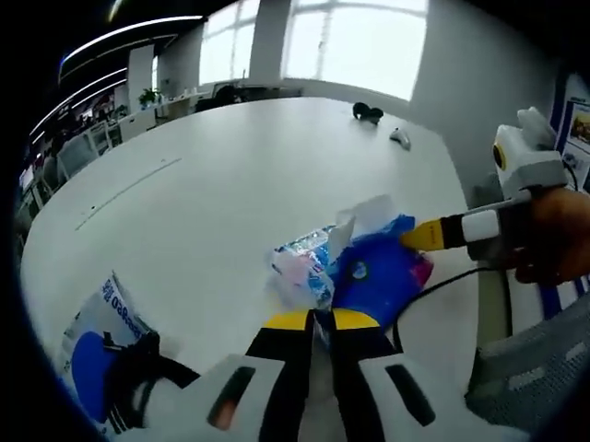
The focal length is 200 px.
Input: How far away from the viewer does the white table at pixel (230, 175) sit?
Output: Close to 0.293 metres.
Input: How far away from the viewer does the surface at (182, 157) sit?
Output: Close to 0.339 metres.
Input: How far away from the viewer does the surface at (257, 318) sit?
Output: Close to 0.140 metres.
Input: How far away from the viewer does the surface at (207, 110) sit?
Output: Close to 0.772 metres.
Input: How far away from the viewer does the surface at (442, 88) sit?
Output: Close to 1.254 metres.
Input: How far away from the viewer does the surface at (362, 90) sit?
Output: Close to 1.751 metres.
